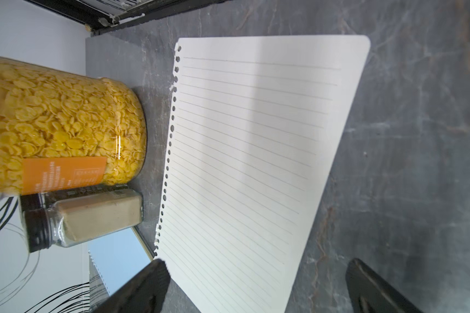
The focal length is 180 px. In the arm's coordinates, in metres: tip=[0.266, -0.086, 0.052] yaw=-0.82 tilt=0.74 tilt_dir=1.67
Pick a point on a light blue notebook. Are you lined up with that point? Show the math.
Light blue notebook: pixel (119, 253)
Spot straight below the gripper: (294, 237)
Gap right in the picture ≈ -0.327 m
Gap up in the picture ≈ -0.108 m
Picture right, in the arm's axes = (cos(yaw), sin(yaw)) = (cos(-0.82), sin(-0.82)) = (0.682, -0.731)
Picture up, in the arm's axes = (-sin(yaw), cos(yaw)) = (0.731, 0.682)
Move = gap right × picture right + gap up × picture up = -0.327 × (0.682, -0.731) + (-0.108) × (0.731, 0.682) = (-0.302, 0.165) m
Target = tip + move = (0.266, -0.086) + (-0.302, 0.165) = (-0.036, 0.079) m
Length of the move = √((-0.302)² + 0.165²) = 0.344 m
Lined up (within 0.02 m)? 0.344 ≥ 0.02, so no
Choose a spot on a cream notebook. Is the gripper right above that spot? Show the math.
Cream notebook: pixel (263, 94)
Spot straight below the gripper: (294, 237)
Gap right in the picture ≈ -0.025 m
Gap up in the picture ≈ 0.097 m
Picture right, in the arm's axes = (cos(yaw), sin(yaw)) = (cos(-0.82), sin(-0.82)) = (0.682, -0.731)
Picture up, in the arm's axes = (-sin(yaw), cos(yaw)) = (0.731, 0.682)
Move = gap right × picture right + gap up × picture up = -0.025 × (0.682, -0.731) + 0.097 × (0.731, 0.682) = (0.054, 0.084) m
Target = tip + move = (0.266, -0.086) + (0.054, 0.084) = (0.320, -0.002) m
Length of the move = √(0.054² + 0.084²) = 0.100 m
Lined up (within 0.02 m)? 0.100 ≥ 0.02, so no
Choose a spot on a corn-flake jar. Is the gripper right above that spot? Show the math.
Corn-flake jar: pixel (74, 125)
Spot straight below the gripper: (294, 237)
Gap right in the picture ≈ -0.204 m
Gap up in the picture ≈ 0.081 m
Picture right, in the arm's axes = (cos(yaw), sin(yaw)) = (cos(-0.82), sin(-0.82)) = (0.682, -0.731)
Picture up, in the arm's axes = (-sin(yaw), cos(yaw)) = (0.731, 0.682)
Move = gap right × picture right + gap up × picture up = -0.204 × (0.682, -0.731) + 0.081 × (0.731, 0.682) = (-0.080, 0.204) m
Target = tip + move = (0.266, -0.086) + (-0.080, 0.204) = (0.186, 0.118) m
Length of the move = √((-0.080)² + 0.204²) = 0.219 m
Lined up (within 0.02 m)? 0.219 ≥ 0.02, so no
